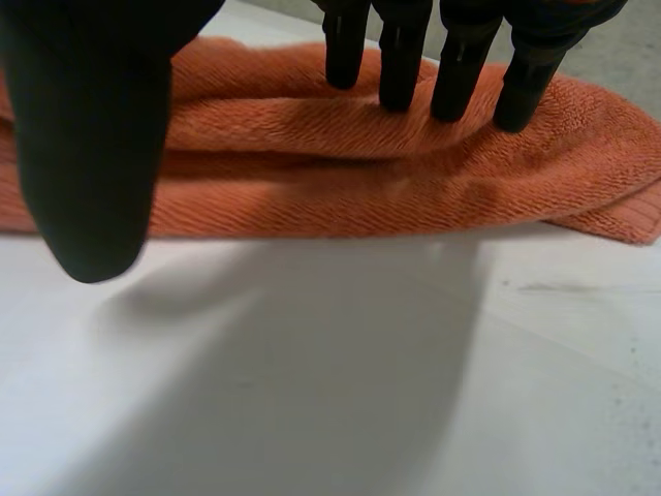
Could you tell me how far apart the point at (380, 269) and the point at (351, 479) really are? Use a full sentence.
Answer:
The real-world distance between the point at (380, 269) and the point at (351, 479) is approximately 8.0 cm.
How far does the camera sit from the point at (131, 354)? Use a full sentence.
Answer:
The camera sees the point at (131, 354) at a depth of 12.3 cm.
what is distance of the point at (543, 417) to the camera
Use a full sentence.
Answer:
From where the picture was taken, the point at (543, 417) is about 11.8 cm away.
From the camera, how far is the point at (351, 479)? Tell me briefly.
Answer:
The point at (351, 479) is at a depth of 9.7 cm.
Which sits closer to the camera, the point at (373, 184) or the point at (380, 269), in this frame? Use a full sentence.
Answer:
Of the point at (373, 184) and the point at (380, 269), nearest the camera position is the point at (380, 269).
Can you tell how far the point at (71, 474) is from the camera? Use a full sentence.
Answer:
From where the picture was taken, the point at (71, 474) is about 9.6 cm away.
